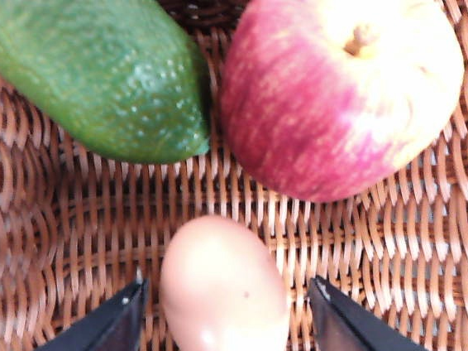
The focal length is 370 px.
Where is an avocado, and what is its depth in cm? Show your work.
Location: (116, 72)
Edge pixels: (8, 81), (208, 81)
Apparent size = 208 - 8 = 200 px
True size: about 5.8 cm
Depth = focal length * true size / apparent size = 370 * 5.8 / 200 = 10.7 cm
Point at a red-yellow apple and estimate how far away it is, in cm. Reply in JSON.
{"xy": [340, 88], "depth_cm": 9.3}
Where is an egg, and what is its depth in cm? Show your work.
Location: (224, 293)
Edge pixels: (166, 320), (283, 281)
Apparent size = sqrt((283 - 166)^2 + (320 - 281)^2) = 123 px
True size: about 4.2 cm
Depth = focal length * true size / apparent size = 370 * 4.2 / 123 = 12.6 cm
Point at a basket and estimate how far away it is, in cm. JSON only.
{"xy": [60, 223], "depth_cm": 14.8}
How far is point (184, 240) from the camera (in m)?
0.125
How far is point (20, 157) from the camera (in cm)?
13.4
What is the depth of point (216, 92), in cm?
15.7
